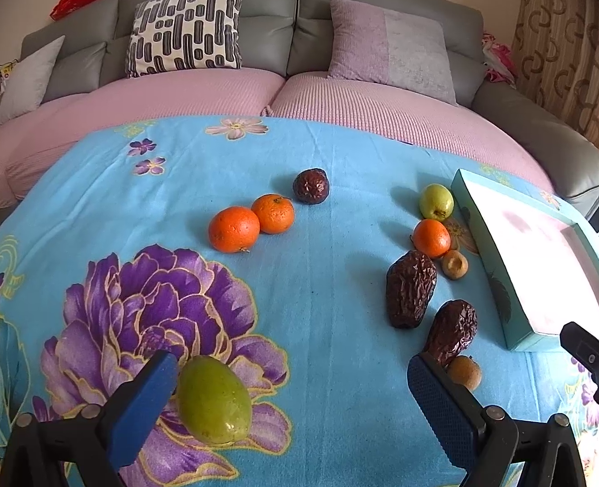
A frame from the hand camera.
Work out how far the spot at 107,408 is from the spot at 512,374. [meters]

0.252

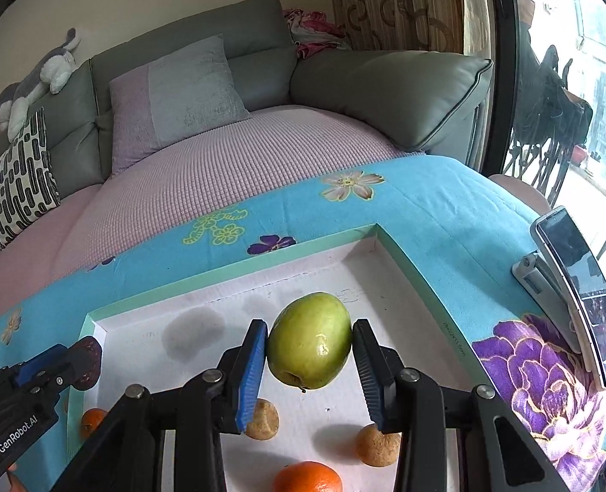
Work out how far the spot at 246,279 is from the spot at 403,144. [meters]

0.368

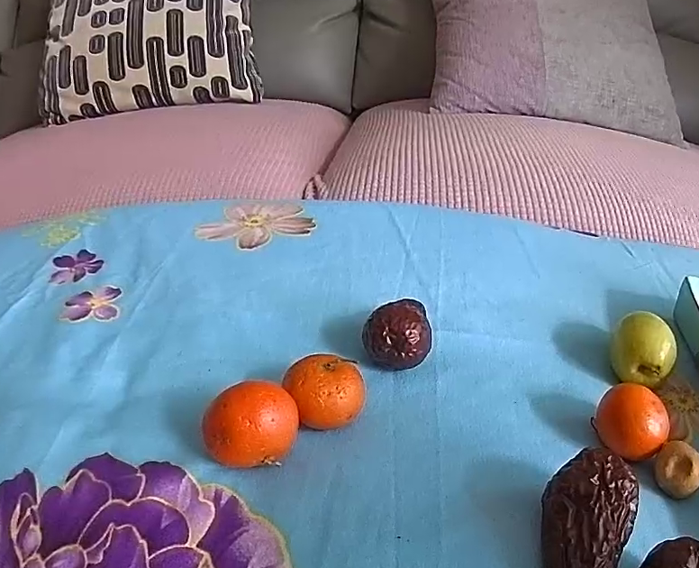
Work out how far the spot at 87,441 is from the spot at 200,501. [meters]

0.068

